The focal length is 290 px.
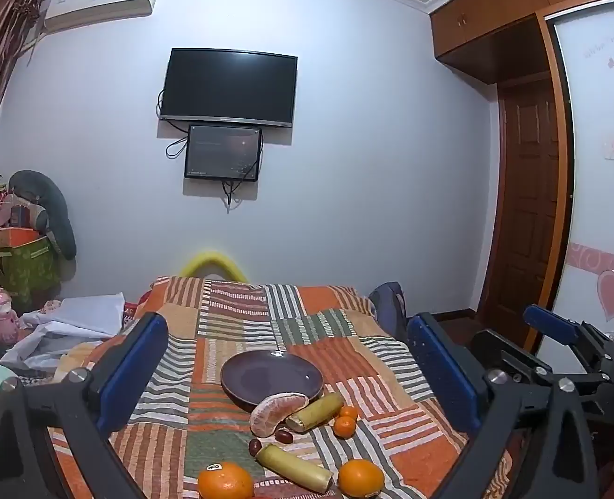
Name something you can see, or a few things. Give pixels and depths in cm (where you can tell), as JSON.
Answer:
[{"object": "plain orange", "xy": [360, 479]}, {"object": "patchwork bedspread", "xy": [381, 360], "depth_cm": 62.2}, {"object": "stickered orange", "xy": [225, 485]}, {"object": "dark purple plate", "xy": [241, 379], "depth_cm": 49.4}]

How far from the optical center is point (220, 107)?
1320mm

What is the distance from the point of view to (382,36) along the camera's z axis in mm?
1516

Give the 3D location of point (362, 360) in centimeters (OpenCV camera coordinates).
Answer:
(12.9, 25.7, 62.2)

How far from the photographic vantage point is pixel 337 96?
1.539 metres

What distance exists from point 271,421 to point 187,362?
0.783 ft

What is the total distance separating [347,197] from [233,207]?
0.671 m

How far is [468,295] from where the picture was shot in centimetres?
218.6

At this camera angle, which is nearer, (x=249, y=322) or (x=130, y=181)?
(x=249, y=322)

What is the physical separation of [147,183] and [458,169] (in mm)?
2092

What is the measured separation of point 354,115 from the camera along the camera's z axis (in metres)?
1.591

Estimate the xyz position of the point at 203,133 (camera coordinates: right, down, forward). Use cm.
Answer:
(-53.2, -59.6, 132.8)

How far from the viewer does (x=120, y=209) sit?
1.354 metres

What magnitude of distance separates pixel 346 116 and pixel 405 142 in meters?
0.443

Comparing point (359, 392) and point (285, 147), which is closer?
point (359, 392)

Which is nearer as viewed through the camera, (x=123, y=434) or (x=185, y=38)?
(x=123, y=434)

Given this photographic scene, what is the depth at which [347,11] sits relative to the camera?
1.418 metres

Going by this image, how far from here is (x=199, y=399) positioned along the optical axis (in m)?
0.422
